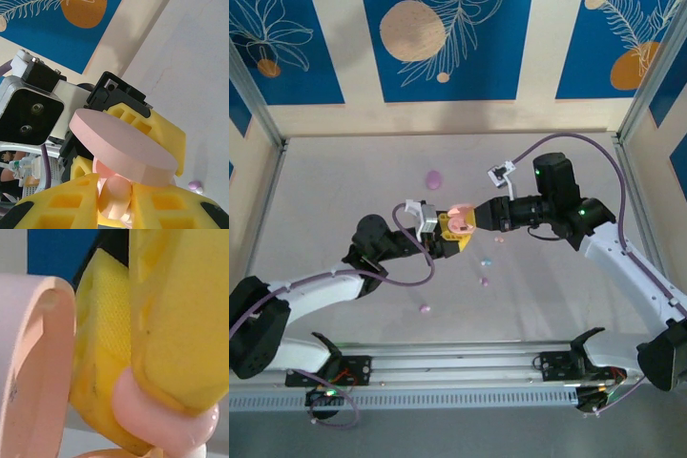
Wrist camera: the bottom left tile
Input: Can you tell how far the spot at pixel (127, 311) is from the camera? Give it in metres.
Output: Around 0.106 m.
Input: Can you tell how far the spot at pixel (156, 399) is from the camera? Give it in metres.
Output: Around 0.074 m.
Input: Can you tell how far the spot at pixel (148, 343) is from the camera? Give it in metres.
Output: Around 0.072 m.
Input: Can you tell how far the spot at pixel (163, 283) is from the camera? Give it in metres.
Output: Around 0.074 m.
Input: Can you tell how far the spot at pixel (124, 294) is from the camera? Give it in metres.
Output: Around 0.112 m.
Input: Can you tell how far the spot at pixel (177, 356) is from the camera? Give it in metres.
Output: Around 0.071 m.
